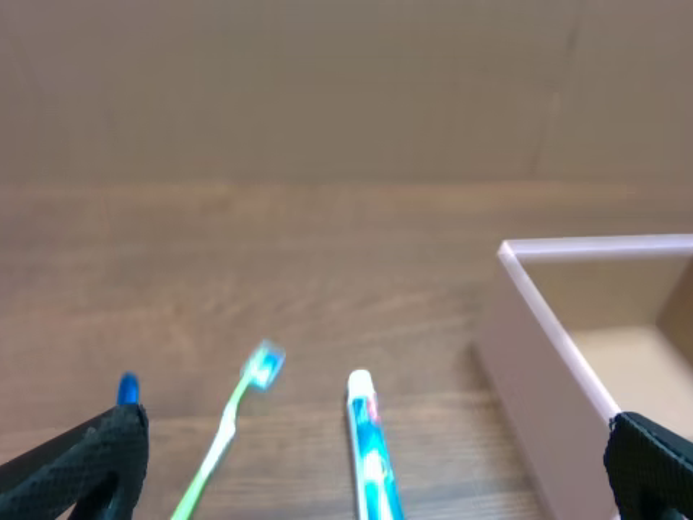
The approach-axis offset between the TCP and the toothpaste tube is 0.121 meters.
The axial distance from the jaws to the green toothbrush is 0.220 meters.
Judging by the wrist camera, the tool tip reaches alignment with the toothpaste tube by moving down.
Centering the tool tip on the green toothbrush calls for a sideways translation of 0.089 meters left.
